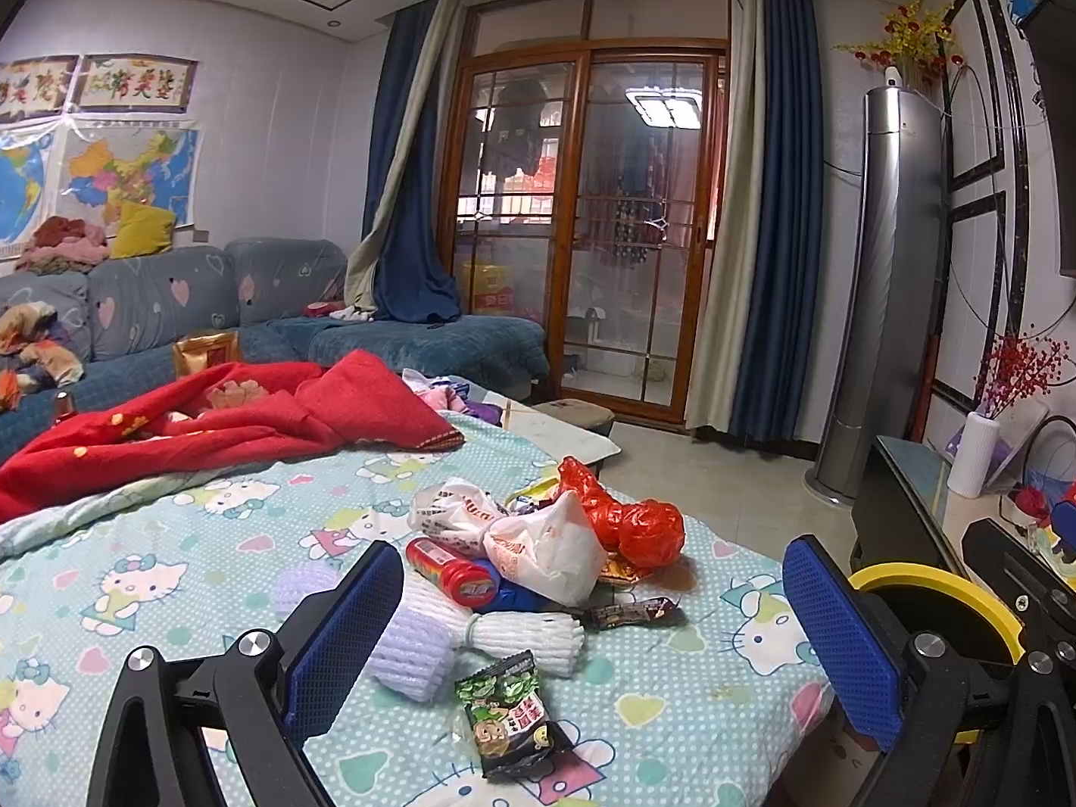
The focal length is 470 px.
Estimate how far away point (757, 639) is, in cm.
29.7
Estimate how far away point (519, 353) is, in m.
2.278
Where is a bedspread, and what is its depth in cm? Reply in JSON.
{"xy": [682, 722], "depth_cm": 22.2}
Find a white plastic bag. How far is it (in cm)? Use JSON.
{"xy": [551, 552], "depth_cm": 28.6}
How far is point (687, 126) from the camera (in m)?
2.122
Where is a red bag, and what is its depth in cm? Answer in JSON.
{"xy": [644, 531], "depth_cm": 34.0}
